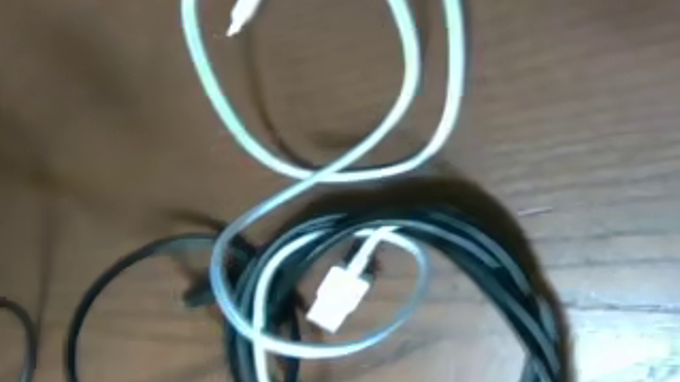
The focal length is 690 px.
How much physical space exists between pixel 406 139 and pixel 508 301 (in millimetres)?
63

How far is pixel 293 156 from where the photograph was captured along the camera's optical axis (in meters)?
0.254

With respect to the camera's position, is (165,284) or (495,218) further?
(165,284)

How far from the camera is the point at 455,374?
0.232 m

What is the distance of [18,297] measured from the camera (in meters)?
0.354

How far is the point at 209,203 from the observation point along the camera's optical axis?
27.9cm

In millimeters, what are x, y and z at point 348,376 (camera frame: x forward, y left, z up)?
(256, -4, -69)

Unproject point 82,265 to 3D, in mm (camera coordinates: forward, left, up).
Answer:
(325, 116, -34)

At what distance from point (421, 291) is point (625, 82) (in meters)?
0.094

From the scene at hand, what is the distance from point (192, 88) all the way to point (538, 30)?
135 millimetres

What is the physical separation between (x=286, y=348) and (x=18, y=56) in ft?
0.604

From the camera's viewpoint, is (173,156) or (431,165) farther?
(173,156)

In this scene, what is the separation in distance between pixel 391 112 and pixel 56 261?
0.191 m

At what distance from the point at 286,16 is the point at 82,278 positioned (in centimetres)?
16.2

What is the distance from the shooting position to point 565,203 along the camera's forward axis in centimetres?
20.4

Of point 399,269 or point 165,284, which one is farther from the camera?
point 165,284

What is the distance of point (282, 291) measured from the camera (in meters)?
0.251

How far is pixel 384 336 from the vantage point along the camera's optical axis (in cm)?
24.5

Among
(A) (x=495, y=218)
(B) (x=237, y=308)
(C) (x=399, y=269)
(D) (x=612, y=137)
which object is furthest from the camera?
(B) (x=237, y=308)

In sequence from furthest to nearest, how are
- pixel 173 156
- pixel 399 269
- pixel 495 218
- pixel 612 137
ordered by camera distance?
1. pixel 173 156
2. pixel 399 269
3. pixel 495 218
4. pixel 612 137

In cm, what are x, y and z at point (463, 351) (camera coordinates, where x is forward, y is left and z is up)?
(22.9, -4.2, -5.4)

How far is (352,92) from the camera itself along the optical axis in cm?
23.7

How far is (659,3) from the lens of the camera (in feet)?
0.600
